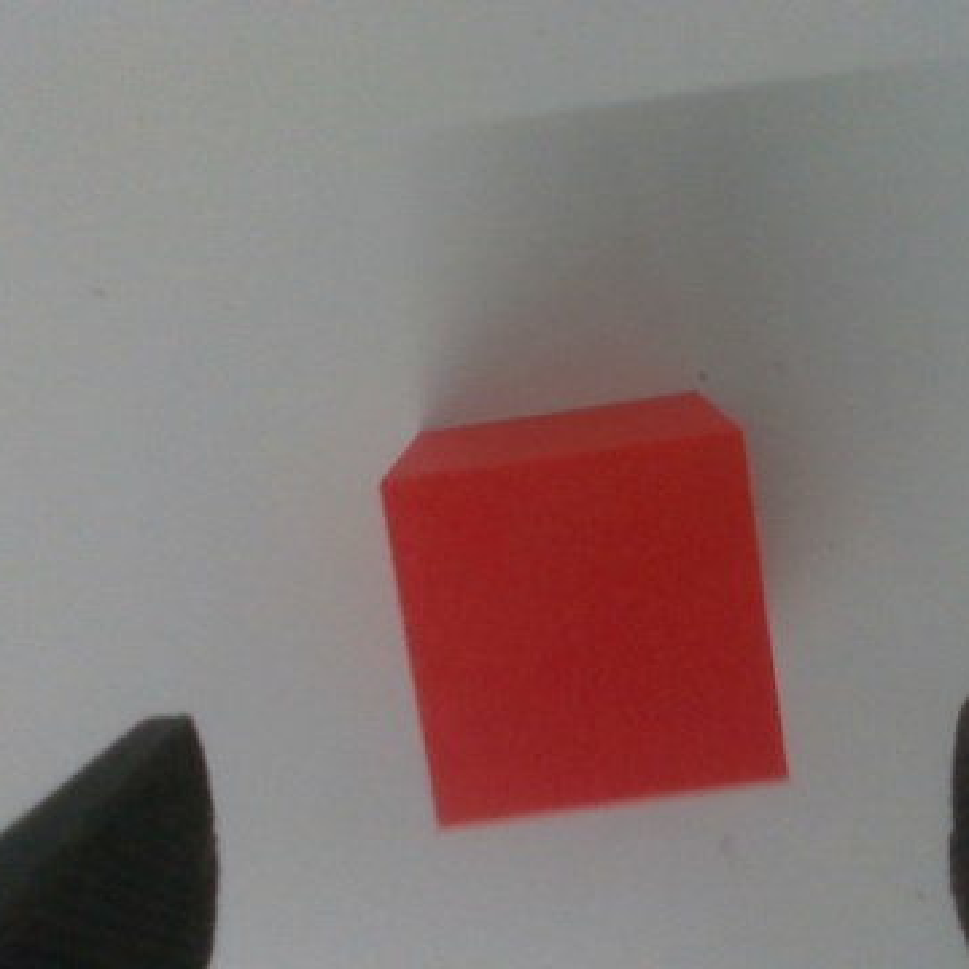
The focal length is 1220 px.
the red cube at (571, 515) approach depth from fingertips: 2 inches.
